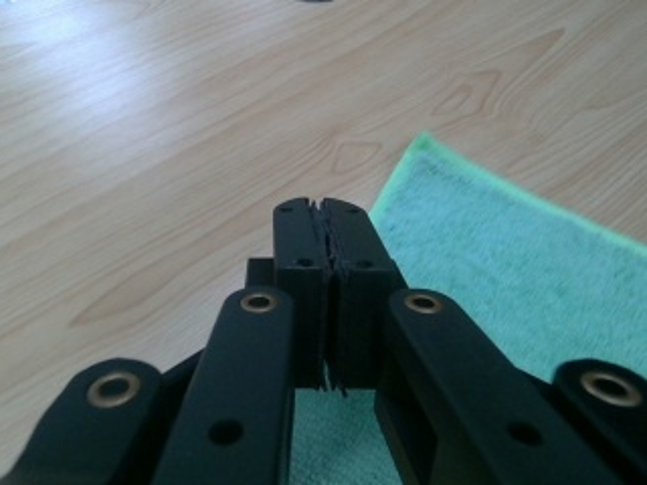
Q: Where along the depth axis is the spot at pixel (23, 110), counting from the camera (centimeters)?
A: roughly 20.3 cm
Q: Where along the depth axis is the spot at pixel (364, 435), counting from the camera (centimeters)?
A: roughly 14.5 cm
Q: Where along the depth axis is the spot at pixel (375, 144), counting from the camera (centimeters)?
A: roughly 21.8 cm
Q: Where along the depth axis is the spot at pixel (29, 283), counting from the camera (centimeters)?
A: roughly 15.7 cm
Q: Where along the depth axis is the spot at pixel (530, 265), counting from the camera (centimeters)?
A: roughly 19.1 cm
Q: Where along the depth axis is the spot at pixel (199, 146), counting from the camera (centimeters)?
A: roughly 20.4 cm
